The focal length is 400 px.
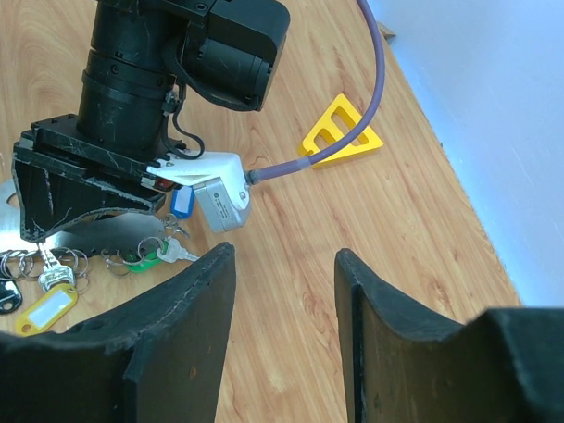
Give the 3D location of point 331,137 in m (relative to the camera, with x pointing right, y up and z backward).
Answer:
(0.066, 0.099, -0.527)

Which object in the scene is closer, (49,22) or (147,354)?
(147,354)

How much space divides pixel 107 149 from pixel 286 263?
232 mm

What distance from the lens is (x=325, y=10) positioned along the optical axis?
2.152ft

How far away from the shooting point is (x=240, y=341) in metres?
0.384

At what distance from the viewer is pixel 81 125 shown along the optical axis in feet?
0.880

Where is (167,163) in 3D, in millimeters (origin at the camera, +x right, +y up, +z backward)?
(-80, 34, -280)

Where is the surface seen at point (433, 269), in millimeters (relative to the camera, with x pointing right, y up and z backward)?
(206, -79, -530)

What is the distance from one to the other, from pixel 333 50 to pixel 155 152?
0.437 m

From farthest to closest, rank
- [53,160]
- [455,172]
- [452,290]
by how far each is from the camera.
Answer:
[455,172] → [452,290] → [53,160]

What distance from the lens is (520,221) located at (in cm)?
58.3

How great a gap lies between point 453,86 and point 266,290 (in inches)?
18.29

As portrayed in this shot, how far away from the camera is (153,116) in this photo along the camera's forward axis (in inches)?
10.46

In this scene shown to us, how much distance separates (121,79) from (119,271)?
0.185 metres

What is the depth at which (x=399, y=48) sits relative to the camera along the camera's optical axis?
70.2cm

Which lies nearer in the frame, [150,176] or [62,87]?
[150,176]

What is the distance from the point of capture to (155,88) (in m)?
0.253

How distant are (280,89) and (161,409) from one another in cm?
50.5

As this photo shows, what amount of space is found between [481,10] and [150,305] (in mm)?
661

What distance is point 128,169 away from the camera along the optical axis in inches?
10.55

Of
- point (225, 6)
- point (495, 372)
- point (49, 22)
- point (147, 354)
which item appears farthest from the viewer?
point (49, 22)

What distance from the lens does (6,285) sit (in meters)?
0.323

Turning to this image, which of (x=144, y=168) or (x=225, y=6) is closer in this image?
(x=225, y=6)
